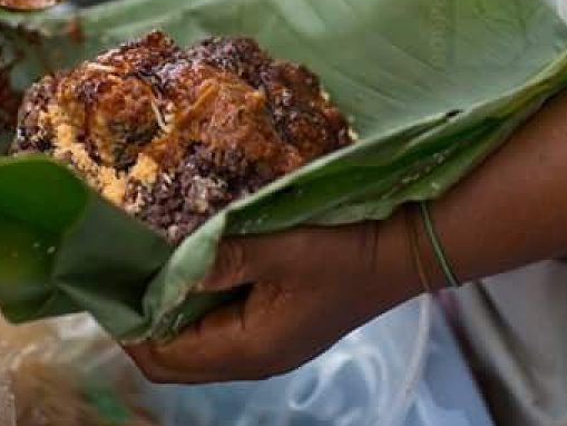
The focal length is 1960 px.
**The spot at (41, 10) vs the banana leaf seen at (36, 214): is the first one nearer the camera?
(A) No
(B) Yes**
A

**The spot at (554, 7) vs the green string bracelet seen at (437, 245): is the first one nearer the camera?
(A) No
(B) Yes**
A

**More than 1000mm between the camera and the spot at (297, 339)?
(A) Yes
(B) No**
B

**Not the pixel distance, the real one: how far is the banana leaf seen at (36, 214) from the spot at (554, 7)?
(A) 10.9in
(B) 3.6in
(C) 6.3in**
A

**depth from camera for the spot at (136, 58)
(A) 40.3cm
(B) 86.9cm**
B

